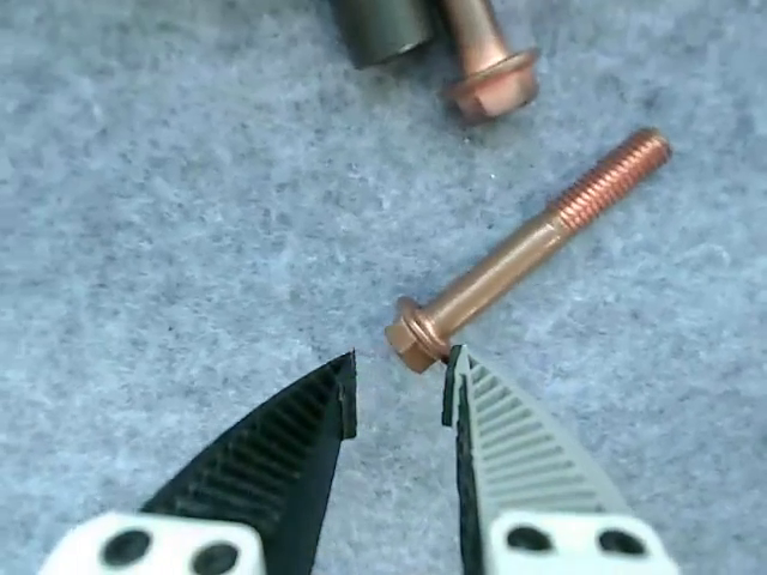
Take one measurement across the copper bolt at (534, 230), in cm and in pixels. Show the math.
Actual size ≈ 7.4 cm
Edges: (397, 353), (648, 128)
Size in pixels = √((648 − 397)² + (353 − 128)²) = 337 px
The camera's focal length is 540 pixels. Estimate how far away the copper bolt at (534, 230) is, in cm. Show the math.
Depth = focal length × actual size ÷ size in pixels = 540 × 7.4 ÷ 337 = 11.9 cm
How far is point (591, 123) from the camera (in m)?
0.118
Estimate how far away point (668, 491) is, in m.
0.153
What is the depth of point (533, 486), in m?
0.084
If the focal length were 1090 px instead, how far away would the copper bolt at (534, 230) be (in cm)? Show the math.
Depth = focal length × actual size ÷ size in pixels = 1090 × 7.4 ÷ 337 = 23.9 cm
